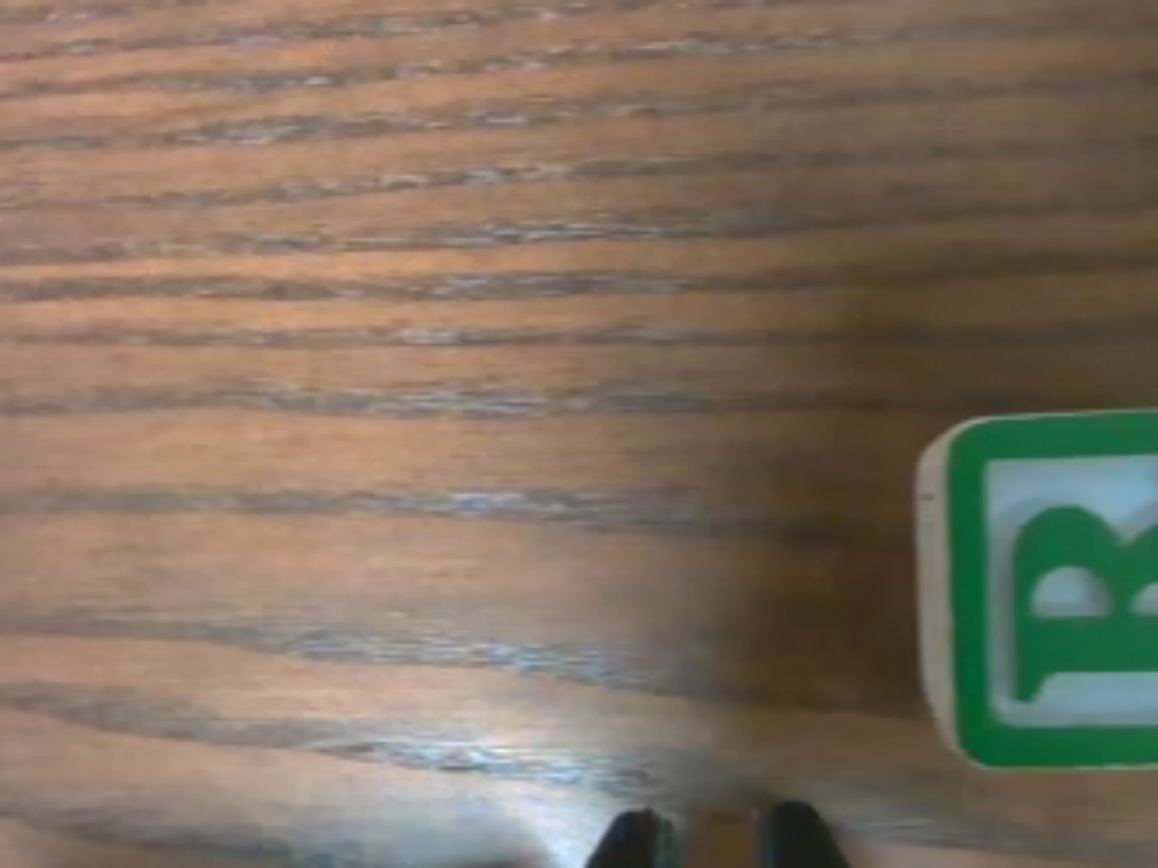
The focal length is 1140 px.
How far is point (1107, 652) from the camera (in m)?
0.10
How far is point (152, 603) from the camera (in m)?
0.14
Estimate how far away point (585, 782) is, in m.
0.13
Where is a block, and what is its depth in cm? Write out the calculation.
Pixel: (1117, 642)
Edge pixels: (1108, 414), (1123, 764)
Size in the image = √((1123 - 1108)² + (764 - 414)²) = 350 px
Physical size ≈ 3.0 cm
Distance = focal length · physical size / size in the image = 1140 · 3.0 / 350 = 9.8 cm
